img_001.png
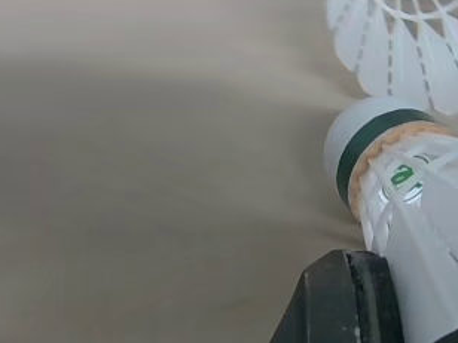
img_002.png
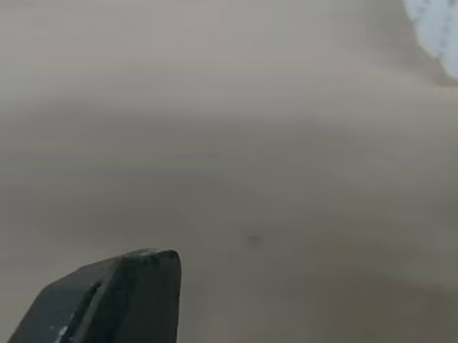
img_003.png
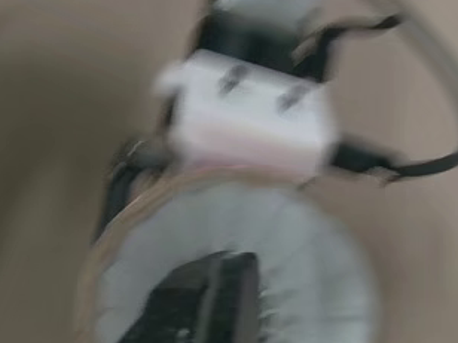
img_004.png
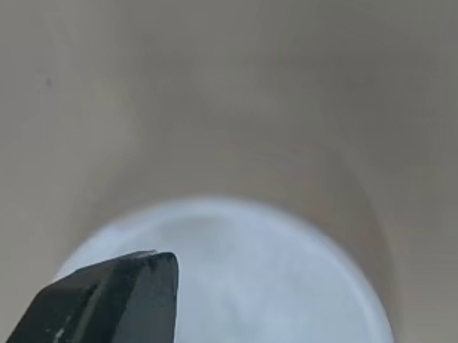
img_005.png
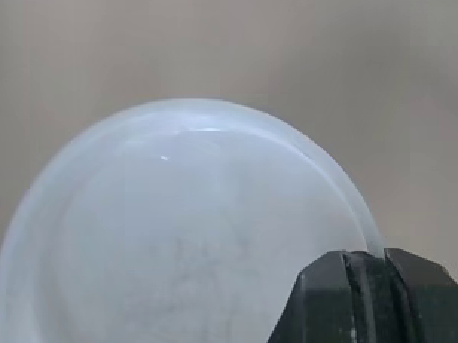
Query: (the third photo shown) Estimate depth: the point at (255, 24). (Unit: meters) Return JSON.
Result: {"result_m": 0.227}
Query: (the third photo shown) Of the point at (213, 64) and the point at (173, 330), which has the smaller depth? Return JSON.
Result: {"result": "point at (173, 330)"}
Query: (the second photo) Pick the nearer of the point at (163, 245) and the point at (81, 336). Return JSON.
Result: {"result": "point at (81, 336)"}
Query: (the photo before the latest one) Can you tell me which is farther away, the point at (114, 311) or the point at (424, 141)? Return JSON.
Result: {"result": "point at (424, 141)"}
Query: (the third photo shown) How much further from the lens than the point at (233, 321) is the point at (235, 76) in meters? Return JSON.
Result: {"result_m": 0.132}
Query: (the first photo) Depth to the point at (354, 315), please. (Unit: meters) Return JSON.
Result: {"result_m": 0.067}
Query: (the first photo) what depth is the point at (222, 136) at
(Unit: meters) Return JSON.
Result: {"result_m": 0.143}
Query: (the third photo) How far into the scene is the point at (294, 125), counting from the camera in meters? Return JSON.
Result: {"result_m": 0.187}
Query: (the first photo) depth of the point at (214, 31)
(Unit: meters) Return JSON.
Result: {"result_m": 0.170}
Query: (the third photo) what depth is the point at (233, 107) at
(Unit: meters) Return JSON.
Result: {"result_m": 0.186}
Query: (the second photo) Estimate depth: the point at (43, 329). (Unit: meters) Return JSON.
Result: {"result_m": 0.069}
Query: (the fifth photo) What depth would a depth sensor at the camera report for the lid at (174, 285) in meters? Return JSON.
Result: {"result_m": 0.110}
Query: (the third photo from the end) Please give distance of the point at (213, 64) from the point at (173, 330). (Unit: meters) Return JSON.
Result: {"result_m": 0.150}
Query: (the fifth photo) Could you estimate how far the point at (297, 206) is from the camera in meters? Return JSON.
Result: {"result_m": 0.110}
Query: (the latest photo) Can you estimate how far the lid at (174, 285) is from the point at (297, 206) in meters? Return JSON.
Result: {"result_m": 0.027}
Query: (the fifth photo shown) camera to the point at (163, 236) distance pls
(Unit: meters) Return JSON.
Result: {"result_m": 0.111}
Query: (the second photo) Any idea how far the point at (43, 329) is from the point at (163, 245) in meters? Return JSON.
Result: {"result_m": 0.062}
